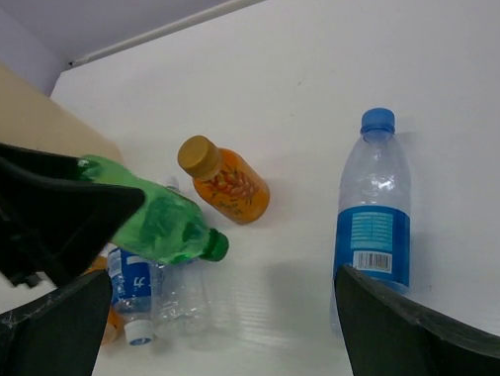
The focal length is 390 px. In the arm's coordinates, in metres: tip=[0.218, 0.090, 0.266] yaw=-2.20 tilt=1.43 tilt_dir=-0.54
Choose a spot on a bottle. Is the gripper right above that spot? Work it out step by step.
Bottle: at (226, 181)
Spot straight below the gripper: (377, 370)
Error right in the image ~ -0.097 m
Error up in the image ~ 0.181 m
Image right, in the arm's axes = (cos(yaw), sin(yaw)) = (cos(-2.20), sin(-2.20)) = (-0.589, -0.808)
Image up, in the arm's axes = (-sin(yaw), cos(yaw)) = (0.808, -0.589)
Move = error right * image right + error up * image up = -0.097 * (-0.589, -0.808) + 0.181 * (0.808, -0.589) = (0.203, -0.028) m
Goal = tip + move = (0.218, 0.090) + (0.203, -0.028) = (0.421, 0.062) m
Distance to move = sqrt(0.203**2 + (-0.028)**2) = 0.205 m
Lined up (within 0.02 m)? 0.205 >= 0.02, so no
